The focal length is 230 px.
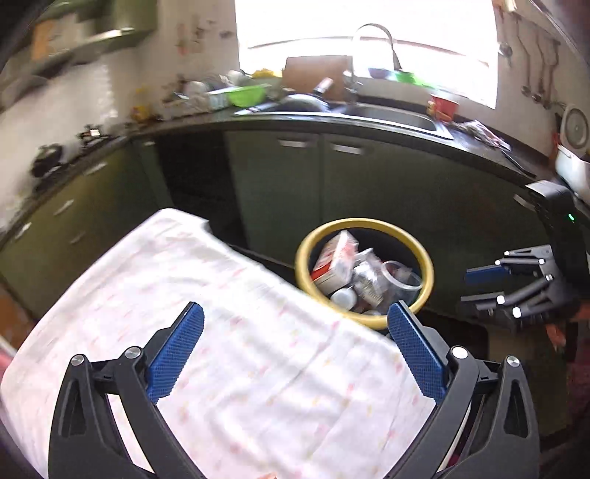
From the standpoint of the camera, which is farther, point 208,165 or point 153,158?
point 153,158

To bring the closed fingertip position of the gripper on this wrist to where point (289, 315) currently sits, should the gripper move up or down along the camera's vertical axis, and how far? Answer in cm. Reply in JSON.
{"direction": "down", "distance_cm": 4.7}

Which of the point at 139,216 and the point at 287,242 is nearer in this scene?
the point at 287,242

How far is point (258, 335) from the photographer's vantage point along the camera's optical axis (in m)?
0.230

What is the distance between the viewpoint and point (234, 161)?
862 millimetres

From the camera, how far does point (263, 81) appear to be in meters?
1.052

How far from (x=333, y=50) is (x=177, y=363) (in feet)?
4.434

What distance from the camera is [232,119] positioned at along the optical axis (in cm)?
74.0

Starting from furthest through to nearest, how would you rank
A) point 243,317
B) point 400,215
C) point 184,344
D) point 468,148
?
point 400,215 > point 468,148 > point 243,317 > point 184,344

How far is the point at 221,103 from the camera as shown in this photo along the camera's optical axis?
3.356ft

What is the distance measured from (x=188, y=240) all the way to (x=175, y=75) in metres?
1.637

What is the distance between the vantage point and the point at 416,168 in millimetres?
553

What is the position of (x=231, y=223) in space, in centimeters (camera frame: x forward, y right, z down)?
(115.7, -32.2, -10.1)

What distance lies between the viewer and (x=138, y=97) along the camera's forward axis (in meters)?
1.325

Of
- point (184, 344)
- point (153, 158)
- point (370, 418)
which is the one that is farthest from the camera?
point (153, 158)

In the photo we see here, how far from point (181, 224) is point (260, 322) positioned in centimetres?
24.4

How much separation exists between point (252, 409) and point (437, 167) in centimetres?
67.3

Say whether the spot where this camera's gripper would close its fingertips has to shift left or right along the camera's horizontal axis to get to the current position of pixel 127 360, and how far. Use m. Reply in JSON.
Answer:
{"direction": "left", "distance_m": 0.060}

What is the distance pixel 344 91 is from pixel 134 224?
5.081 ft

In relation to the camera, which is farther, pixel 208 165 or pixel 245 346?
pixel 208 165

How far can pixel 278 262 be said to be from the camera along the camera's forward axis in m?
1.178

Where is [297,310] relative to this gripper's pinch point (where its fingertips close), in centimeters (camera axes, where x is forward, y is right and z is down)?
(12.1, 0.6, 4.2)

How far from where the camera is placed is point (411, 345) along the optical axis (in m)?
0.082

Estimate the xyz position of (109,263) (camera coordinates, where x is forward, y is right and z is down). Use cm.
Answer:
(29.6, -31.5, 3.5)

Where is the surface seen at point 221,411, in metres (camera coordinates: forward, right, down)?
(0.165, -0.069, 0.161)

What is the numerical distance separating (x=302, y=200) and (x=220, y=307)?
63.8 centimetres

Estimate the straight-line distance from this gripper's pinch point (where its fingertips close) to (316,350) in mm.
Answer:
114
